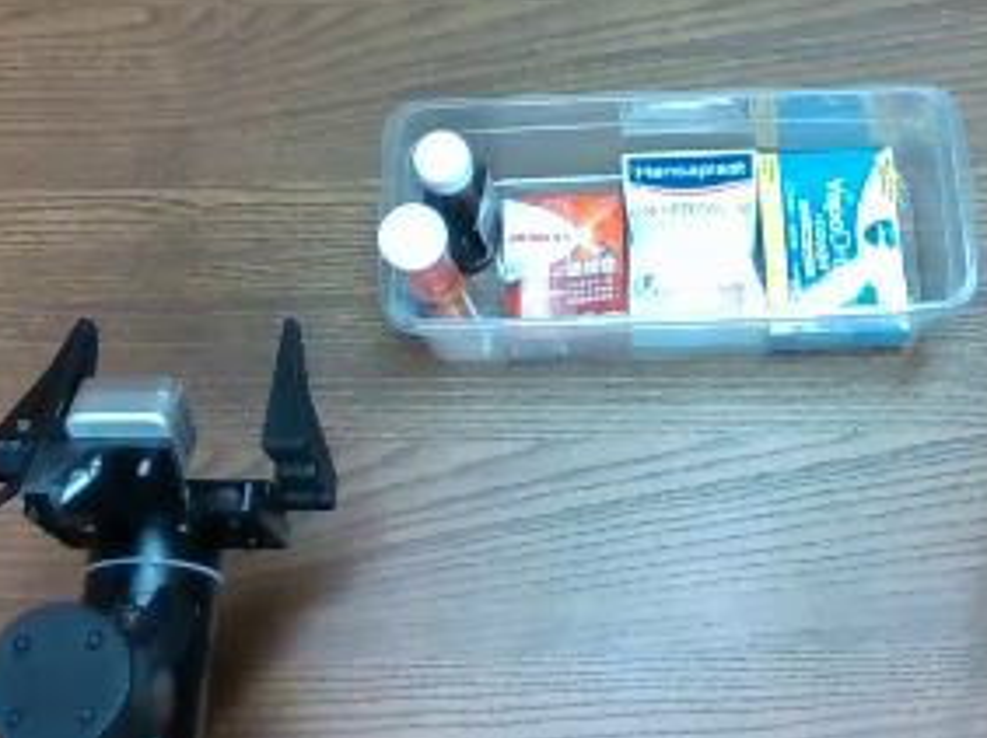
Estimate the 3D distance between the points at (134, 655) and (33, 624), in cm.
4.0
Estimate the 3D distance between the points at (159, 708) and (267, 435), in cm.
12.4
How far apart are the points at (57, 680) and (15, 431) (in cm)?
15.0
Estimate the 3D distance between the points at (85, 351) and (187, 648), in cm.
16.0
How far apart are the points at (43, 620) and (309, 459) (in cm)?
14.0
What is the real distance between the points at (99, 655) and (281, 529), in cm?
14.5
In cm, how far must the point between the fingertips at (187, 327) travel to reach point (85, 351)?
4.9
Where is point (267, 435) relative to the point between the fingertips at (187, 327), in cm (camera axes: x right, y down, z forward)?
5.2, 4.3, -5.9
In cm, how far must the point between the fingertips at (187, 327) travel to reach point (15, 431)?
9.2
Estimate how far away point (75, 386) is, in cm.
75.4
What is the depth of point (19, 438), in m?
0.700
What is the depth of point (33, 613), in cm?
60.0
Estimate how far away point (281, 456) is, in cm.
70.3
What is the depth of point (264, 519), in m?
0.700
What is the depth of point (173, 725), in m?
0.660
